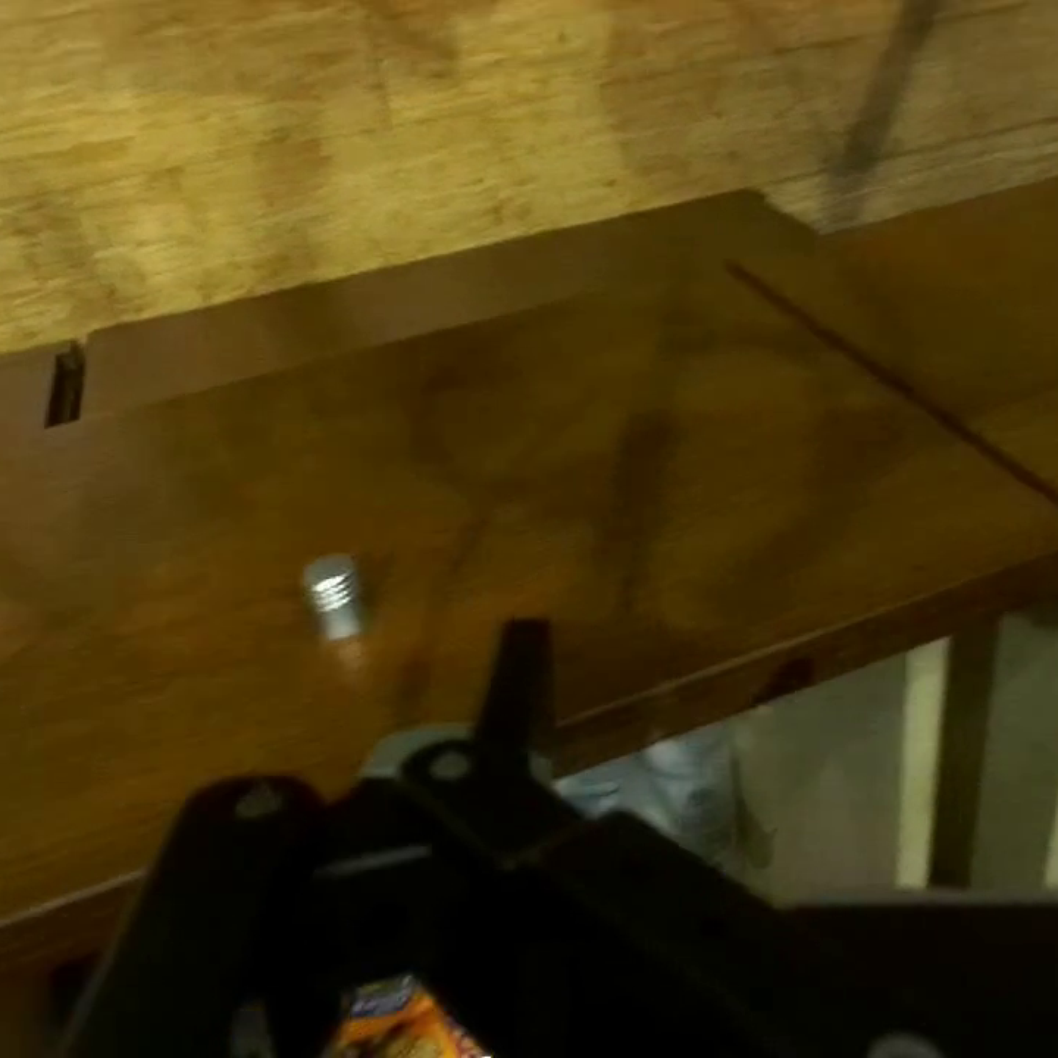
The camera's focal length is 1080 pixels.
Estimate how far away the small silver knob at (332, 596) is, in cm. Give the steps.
Real size: about 2.1 cm
Endpoints: (325, 556), (341, 638)
Size in pixels = sqrt((341 - 325)^2 + (638 - 556)^2) = 84 px
Distance from the camera = focal length * real size / size in pixels = 1080 * 2.1 / 84 = 27.0 cm
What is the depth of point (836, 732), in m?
0.36
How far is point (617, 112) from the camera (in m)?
1.19
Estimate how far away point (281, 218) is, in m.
1.11
